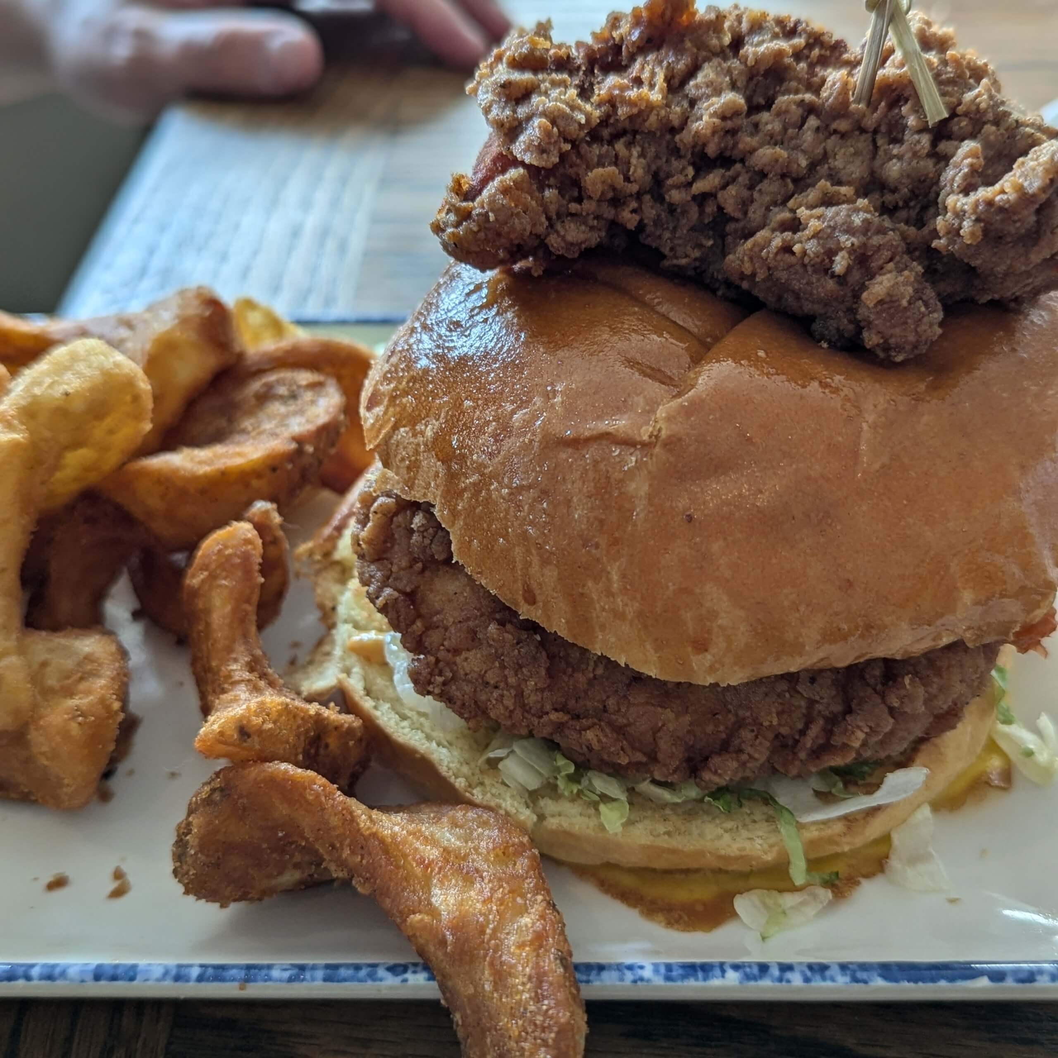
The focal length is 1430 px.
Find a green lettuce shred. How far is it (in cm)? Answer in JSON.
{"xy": [790, 840], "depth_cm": 23.1}
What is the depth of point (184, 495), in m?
0.258
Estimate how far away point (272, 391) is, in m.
0.282
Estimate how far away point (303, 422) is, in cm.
27.5
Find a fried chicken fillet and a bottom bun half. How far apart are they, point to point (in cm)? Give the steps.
Fried chicken fillet: at (631, 698), depth ≈ 22.8 cm
Bottom bun half: at (547, 808), depth ≈ 23.8 cm
Gap in the image plane ≈ 2.4 cm
Depth gap = 23.8 - 22.8 = 1.0 cm
Total distance = √(gap in the image plane² + depth gap²) = √(2.4² + 1.0²) = 2.6 cm
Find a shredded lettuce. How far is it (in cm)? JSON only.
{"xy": [849, 803], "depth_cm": 23.5}
